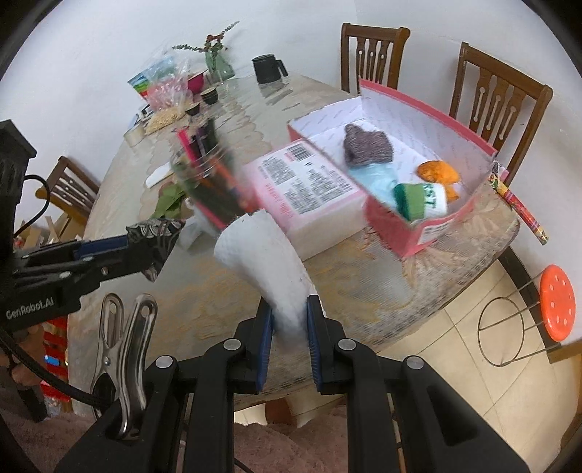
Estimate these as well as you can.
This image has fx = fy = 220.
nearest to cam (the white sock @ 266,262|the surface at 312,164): The white sock @ 266,262.
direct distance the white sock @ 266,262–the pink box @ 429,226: 16 cm.
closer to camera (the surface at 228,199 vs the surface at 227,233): The surface at 227,233.
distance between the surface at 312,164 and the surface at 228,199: 11 cm.
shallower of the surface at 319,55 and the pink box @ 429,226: The pink box @ 429,226.
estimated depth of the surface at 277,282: 11 cm.
